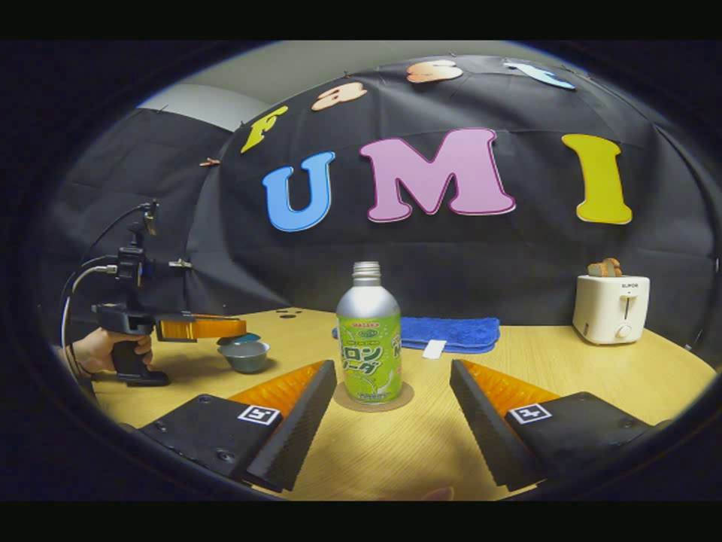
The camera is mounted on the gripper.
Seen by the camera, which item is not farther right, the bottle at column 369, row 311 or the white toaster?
the bottle
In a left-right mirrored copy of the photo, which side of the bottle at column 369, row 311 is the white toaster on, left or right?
left
